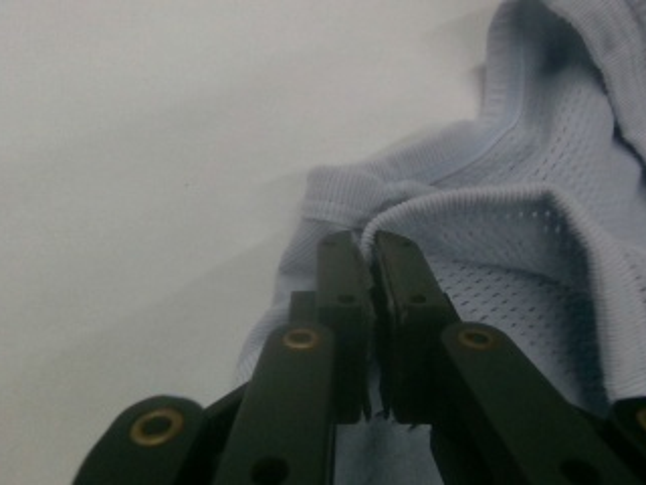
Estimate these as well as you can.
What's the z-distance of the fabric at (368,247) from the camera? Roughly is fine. Approximately 11 centimetres.
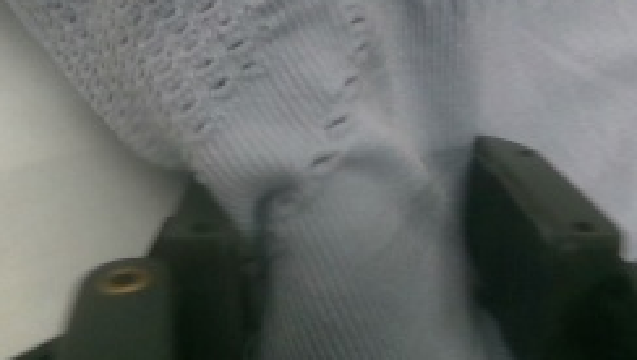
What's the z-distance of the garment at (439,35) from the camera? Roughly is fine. Approximately 9 centimetres.
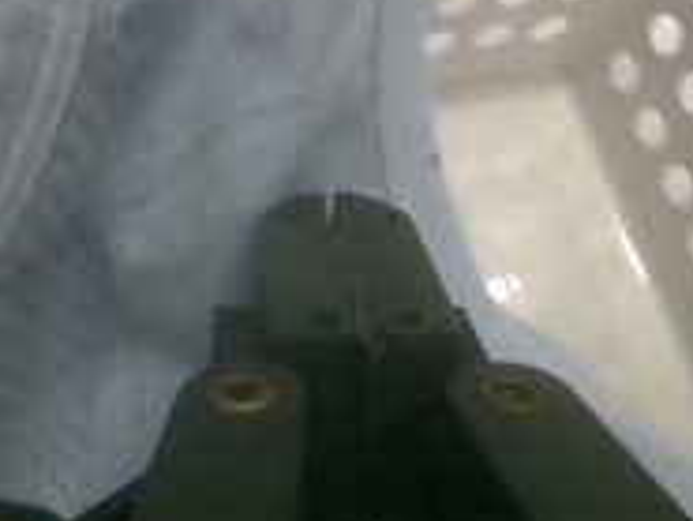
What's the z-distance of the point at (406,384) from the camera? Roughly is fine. Approximately 8 centimetres.
